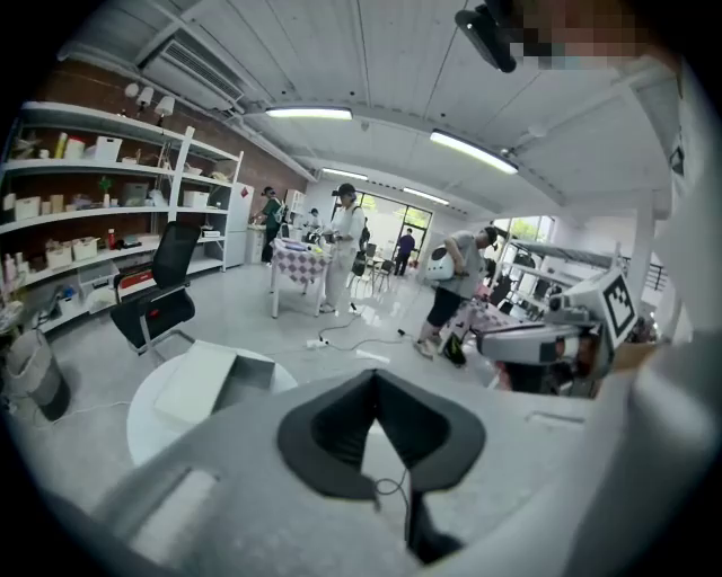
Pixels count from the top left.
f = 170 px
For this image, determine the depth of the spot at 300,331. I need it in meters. 1.75 metres
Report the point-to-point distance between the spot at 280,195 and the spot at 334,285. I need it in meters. 3.85 metres
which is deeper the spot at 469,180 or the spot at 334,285 The spot at 469,180
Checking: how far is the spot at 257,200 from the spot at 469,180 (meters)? 4.84 metres
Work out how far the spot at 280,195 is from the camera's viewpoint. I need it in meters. 4.20 metres
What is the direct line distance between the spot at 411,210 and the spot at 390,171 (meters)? 1.57 metres
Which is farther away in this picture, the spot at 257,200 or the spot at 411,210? The spot at 411,210
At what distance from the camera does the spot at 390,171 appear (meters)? 3.60 metres
